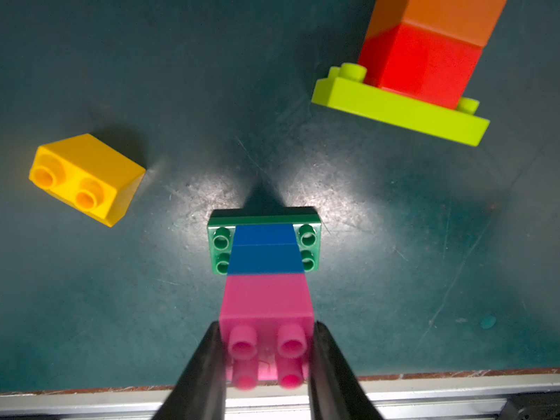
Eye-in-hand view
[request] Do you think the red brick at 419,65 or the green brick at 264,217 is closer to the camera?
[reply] the red brick
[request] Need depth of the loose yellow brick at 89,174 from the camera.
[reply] 84 millimeters
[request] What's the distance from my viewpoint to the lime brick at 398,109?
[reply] 77 millimeters
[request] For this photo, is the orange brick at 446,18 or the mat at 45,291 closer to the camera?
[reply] the orange brick
